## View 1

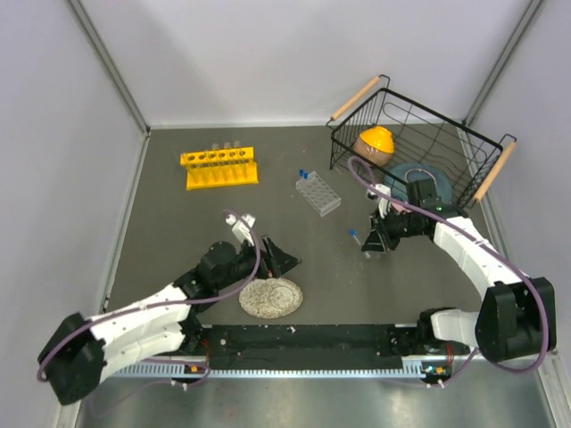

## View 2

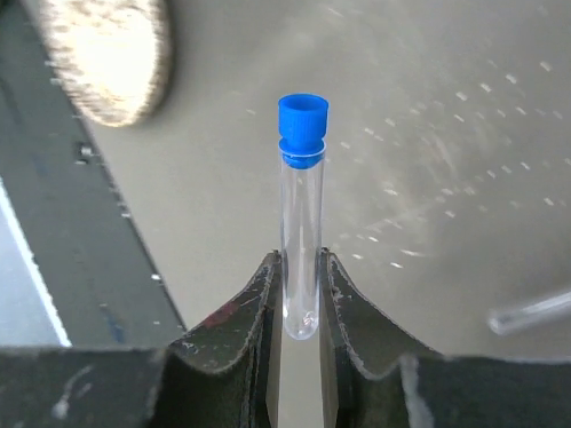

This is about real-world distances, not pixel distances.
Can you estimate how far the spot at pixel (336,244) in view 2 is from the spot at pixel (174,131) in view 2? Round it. 14 cm.
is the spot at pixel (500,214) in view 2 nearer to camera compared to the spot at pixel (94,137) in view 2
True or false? True.
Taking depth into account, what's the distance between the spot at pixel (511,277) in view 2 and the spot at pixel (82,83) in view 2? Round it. 33 cm.
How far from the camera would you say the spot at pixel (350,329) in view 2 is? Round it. 9 cm.
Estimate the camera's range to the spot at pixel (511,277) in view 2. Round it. 21 cm.
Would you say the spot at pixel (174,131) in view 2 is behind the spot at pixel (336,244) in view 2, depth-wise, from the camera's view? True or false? True.
